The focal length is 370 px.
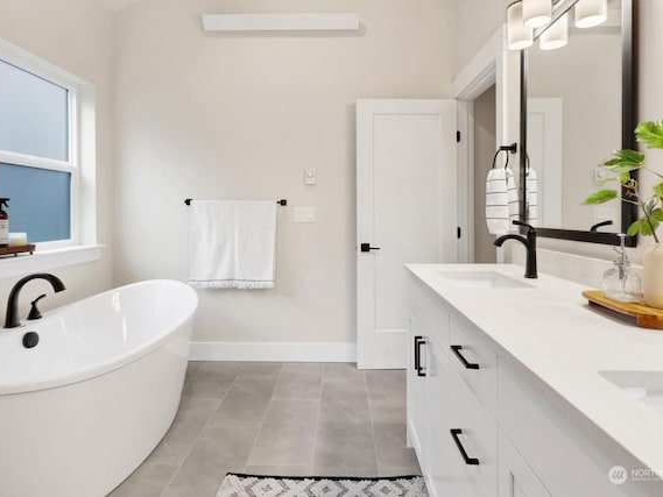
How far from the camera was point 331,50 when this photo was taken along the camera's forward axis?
2.92 meters

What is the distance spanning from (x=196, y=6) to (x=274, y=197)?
5.34 ft

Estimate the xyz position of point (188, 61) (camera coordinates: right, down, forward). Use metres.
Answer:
(-1.14, -1.49, 2.94)

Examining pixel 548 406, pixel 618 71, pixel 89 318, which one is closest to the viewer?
pixel 548 406

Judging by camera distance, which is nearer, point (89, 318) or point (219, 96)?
point (89, 318)

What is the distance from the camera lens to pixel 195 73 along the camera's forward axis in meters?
2.95

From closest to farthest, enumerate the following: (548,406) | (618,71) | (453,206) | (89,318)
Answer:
(548,406) < (618,71) < (89,318) < (453,206)

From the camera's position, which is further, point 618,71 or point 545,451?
point 618,71

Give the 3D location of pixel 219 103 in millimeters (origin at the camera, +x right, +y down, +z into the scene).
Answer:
(-897, -1165, 2955)

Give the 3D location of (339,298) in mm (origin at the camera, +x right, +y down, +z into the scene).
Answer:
(64, 407, 3009)

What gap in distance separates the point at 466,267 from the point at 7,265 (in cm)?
239

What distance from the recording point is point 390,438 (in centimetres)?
194

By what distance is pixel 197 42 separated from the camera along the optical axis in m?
2.93

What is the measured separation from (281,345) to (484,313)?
7.44 ft

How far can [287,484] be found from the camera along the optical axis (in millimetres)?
1605

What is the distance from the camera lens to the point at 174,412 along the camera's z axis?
2.04 m

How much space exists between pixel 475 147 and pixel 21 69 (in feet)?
10.2

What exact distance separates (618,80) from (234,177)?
2448 millimetres

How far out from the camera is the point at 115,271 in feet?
9.96

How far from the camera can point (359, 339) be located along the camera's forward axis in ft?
9.37

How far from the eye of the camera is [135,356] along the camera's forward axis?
5.05ft

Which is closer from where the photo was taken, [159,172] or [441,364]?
[441,364]

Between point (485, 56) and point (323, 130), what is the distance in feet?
4.05
